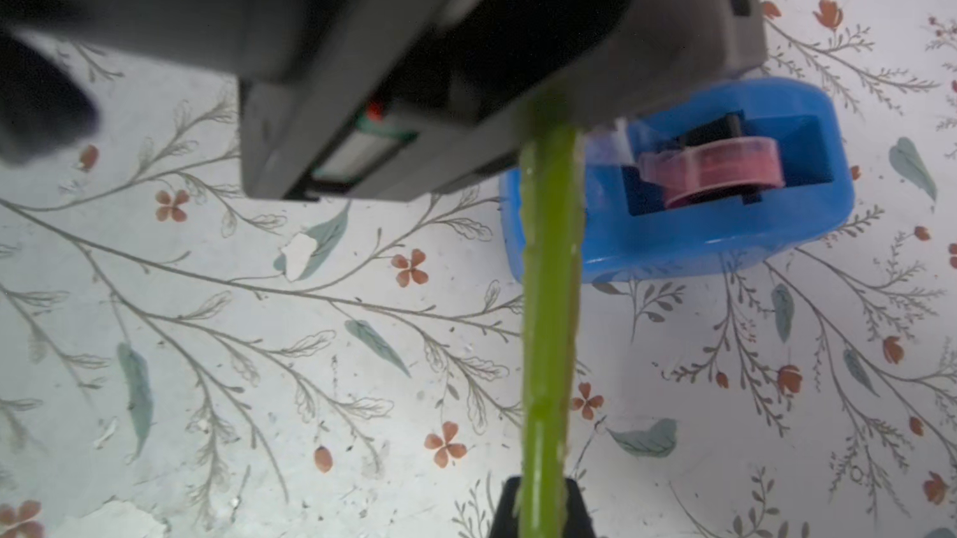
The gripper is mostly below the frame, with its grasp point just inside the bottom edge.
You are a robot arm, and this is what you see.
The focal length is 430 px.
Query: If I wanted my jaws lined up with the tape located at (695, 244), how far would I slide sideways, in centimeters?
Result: 4.7 cm right
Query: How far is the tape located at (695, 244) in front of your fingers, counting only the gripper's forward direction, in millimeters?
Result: 60 mm
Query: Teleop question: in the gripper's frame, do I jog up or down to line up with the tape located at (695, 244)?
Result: up
